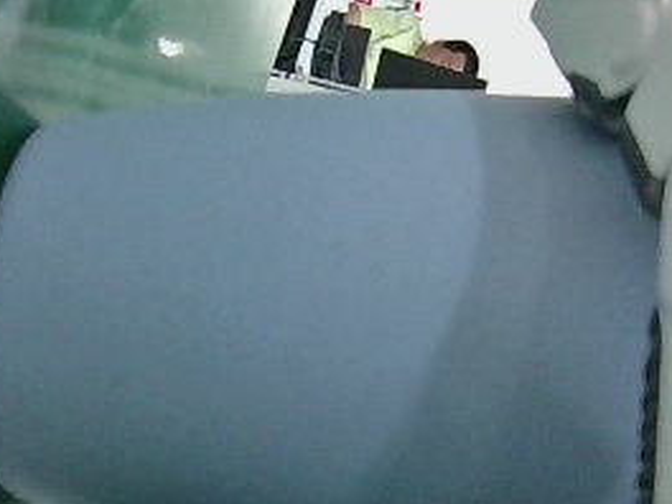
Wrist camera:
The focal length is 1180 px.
Please tell me the depth of the cup at (304, 411) as seen from the camera. I need it in metres. Tell me briefly.
The estimated depth of the cup at (304, 411) from the camera is 0.151 m.
how far point (3, 230) from the cup at (304, 411)
I need it in metres. Tell me briefly.
Measured in 3D, the distance from point (3, 230) to the cup at (304, 411) is 0.049 m.
Which sits closer to the camera, point (658, 192) or point (3, 230), in this frame? Tell me briefly.
Of point (658, 192) and point (3, 230), the shallower in depth is point (658, 192).
dist point (360, 204) to point (281, 281)? I need it in metres. Tell me briefly.
Measured point to point, point (360, 204) and point (281, 281) are 0.015 m apart.
What's the camera's distance to point (360, 204)? I need it in metres. Tell me briefly.
Point (360, 204) lies at roughly 0.155 m from the camera.
Where along the depth axis is point (385, 400), counting from the camera? I need it in metres. Tell me briefly.
The distance between the lens and point (385, 400) is 0.150 m.
From where this photo was taken, how far away is point (14, 464)? I need it in metres. Tell me briefly.
Looking through the camera, point (14, 464) is about 0.170 m away.
